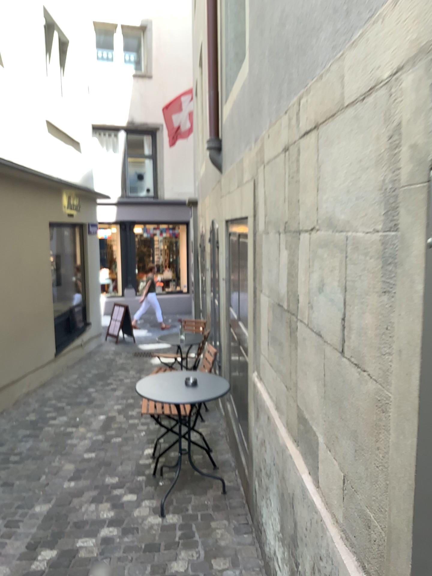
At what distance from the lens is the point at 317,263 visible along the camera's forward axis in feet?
4.65

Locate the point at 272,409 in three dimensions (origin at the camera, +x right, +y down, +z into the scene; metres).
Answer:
(0.24, 0.54, 2.11)

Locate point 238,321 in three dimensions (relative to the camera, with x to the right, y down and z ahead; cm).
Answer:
(17, 27, 372)

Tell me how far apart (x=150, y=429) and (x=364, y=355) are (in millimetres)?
3728

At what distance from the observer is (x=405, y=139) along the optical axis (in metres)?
0.84

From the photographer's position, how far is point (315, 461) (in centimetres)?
146

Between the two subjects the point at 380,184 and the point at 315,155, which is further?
the point at 315,155

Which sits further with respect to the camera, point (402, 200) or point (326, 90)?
point (326, 90)

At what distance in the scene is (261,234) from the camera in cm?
233

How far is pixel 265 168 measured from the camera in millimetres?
2184

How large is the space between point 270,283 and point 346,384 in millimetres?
1010

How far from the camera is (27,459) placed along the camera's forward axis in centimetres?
383

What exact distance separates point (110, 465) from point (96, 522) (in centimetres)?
83

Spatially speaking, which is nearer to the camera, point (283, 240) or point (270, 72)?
point (283, 240)

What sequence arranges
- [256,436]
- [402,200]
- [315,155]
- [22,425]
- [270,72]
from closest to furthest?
[402,200]
[315,155]
[270,72]
[256,436]
[22,425]

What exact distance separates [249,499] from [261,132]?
76.9 inches

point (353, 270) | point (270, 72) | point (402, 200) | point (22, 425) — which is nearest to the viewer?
point (402, 200)

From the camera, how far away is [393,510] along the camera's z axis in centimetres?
91

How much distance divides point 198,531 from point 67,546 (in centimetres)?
70

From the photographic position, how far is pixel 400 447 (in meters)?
0.88

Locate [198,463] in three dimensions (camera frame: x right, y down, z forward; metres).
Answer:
(-0.14, 1.31, 3.57)

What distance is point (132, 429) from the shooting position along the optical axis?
4477 millimetres

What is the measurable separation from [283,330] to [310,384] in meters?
0.40
